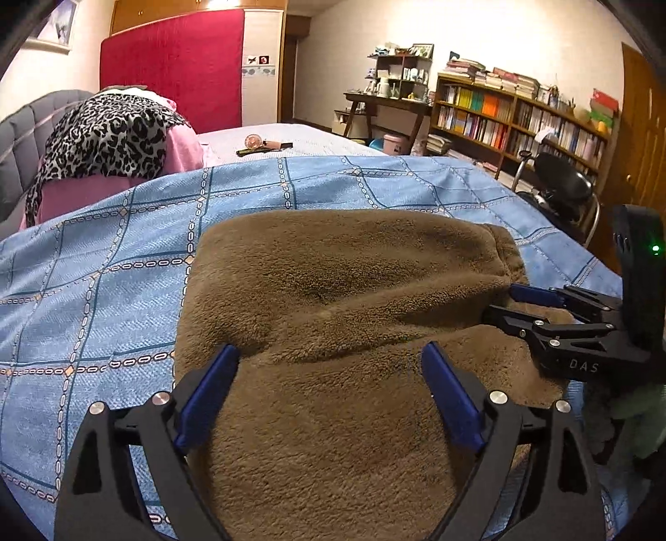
Find a bookshelf. Give the pixel, then the depth in m. (520, 121), 1.286 m
